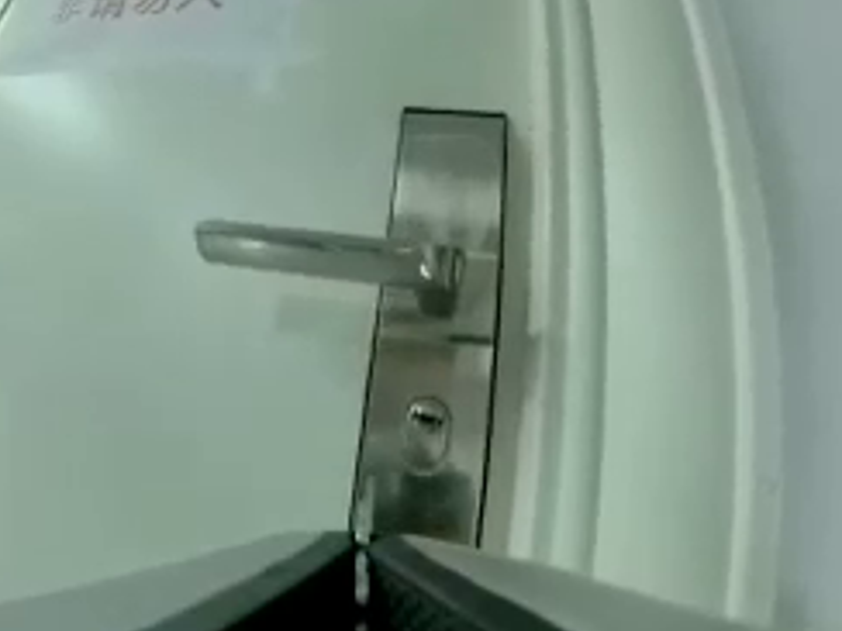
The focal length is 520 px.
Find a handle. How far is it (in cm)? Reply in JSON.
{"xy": [426, 270], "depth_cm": 23.8}
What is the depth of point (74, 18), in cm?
42.5
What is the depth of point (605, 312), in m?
0.25
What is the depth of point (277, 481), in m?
0.27
